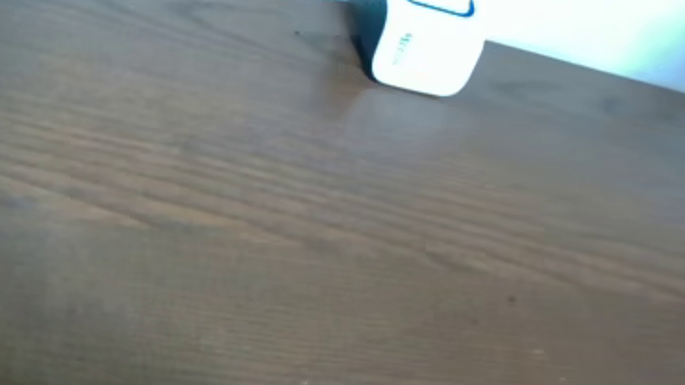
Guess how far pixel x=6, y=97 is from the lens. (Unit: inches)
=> about 12.6in
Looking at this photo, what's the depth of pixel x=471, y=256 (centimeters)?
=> about 38.4cm
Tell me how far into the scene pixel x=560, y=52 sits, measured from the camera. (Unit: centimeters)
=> about 71.2cm
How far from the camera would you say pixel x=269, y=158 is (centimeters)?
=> about 37.5cm
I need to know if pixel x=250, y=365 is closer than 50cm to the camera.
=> yes
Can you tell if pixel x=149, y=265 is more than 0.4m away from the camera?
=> no
